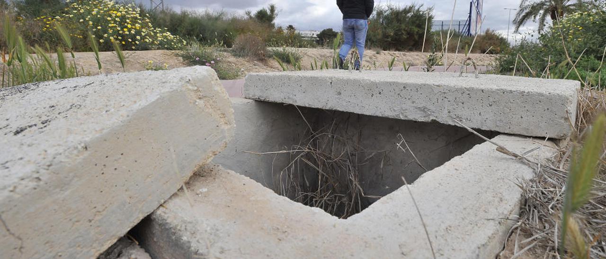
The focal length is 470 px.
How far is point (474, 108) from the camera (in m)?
0.804
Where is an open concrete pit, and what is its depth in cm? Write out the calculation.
Location: (337, 153)
Edge pixels: (220, 153), (492, 137)
Size in pixels = sqrt((492 - 220)^2 + (153 - 137)^2) = 272 px
Real size ≈ 62.0 cm
Depth = focal length * real size / size in pixels = 470 * 62.0 / 272 = 107.1 cm
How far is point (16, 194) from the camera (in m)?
0.563
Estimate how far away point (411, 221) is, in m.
0.606
